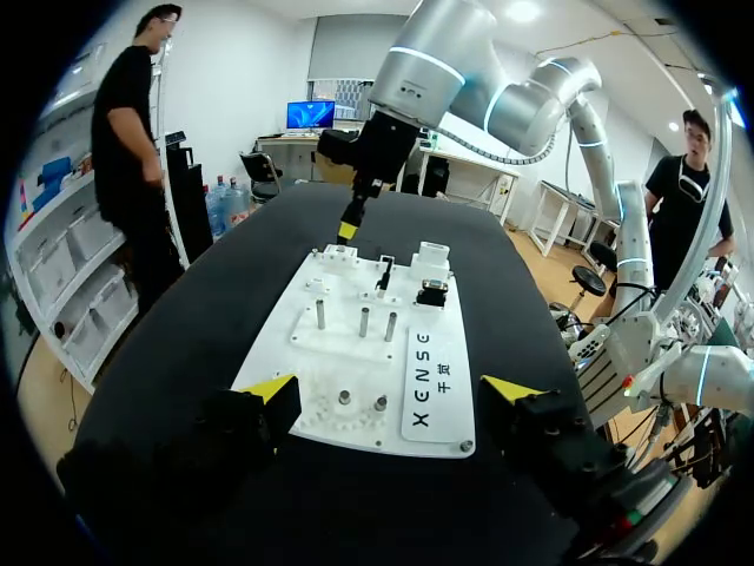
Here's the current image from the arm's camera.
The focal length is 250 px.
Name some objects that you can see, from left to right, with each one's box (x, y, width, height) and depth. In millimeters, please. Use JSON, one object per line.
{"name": "white assembly board", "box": [232, 243, 244, 216], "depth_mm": 256}
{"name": "black office chair", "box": [240, 152, 56, 52], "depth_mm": 1087}
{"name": "computer monitor", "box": [286, 100, 50, 30], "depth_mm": 2366}
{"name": "white desk", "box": [396, 147, 124, 78], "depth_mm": 2569}
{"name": "white desk", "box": [527, 182, 92, 86], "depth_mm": 2013}
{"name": "black stool", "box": [569, 265, 38, 47], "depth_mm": 1275}

